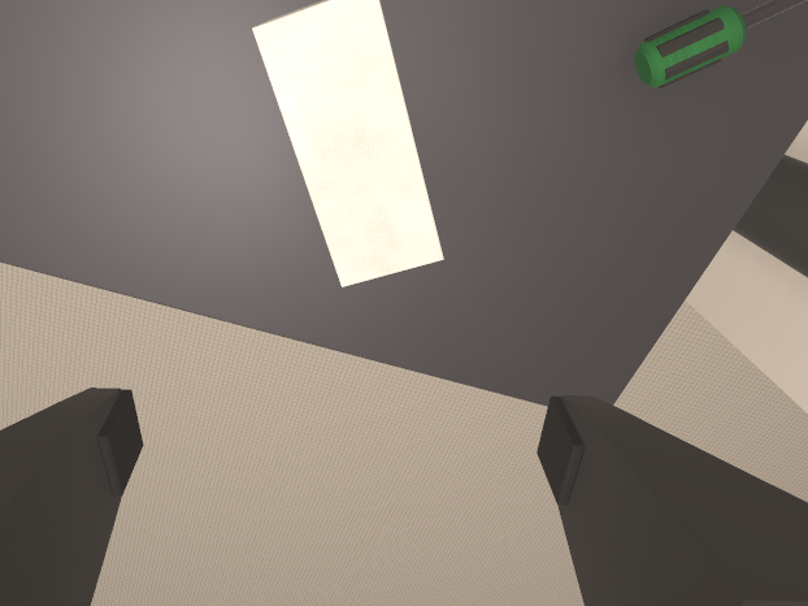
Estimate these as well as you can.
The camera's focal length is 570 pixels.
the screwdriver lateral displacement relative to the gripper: 6.8 in right
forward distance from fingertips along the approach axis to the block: 6.3 in
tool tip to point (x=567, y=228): 10.8 in
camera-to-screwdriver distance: 10.7 in
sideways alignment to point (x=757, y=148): 9.1 in right
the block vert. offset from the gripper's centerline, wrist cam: 0.7 in up
